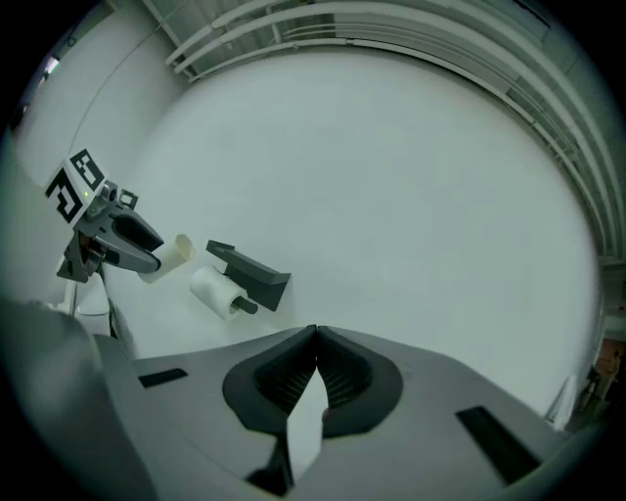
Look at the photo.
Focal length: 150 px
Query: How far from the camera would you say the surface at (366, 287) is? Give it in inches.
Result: 11.5 inches
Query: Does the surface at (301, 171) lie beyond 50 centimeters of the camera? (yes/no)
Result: no
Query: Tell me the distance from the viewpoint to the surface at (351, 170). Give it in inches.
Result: 13.2 inches
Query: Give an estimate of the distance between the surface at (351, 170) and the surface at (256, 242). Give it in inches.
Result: 11.6 inches
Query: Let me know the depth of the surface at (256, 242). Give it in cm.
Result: 34.8 centimeters
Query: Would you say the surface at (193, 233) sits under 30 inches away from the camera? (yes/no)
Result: yes
